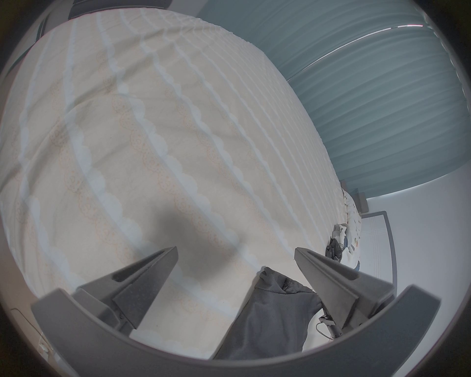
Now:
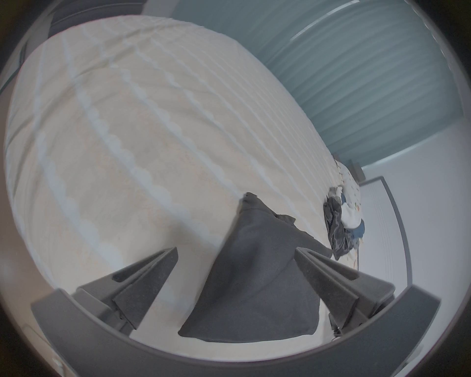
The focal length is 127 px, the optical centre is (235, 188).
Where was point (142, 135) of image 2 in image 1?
[166, 219]
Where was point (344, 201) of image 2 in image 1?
[346, 245]
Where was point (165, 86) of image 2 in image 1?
[191, 131]
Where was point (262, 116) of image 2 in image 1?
[288, 160]
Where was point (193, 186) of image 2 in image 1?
[221, 271]
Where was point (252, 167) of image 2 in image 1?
[274, 234]
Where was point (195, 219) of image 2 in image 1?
[221, 300]
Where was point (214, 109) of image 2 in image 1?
[245, 164]
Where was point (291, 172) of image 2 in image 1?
[305, 224]
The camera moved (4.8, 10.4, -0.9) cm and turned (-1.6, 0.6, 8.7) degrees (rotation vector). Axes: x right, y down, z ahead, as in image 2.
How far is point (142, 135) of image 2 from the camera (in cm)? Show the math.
Match in image 1: (166, 219)
Lens distortion: too large to triangulate
Depth ≈ 12.8 cm
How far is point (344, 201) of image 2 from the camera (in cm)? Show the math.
Match in image 1: (346, 245)
Lens distortion: too large to triangulate
Depth ≈ 44.0 cm
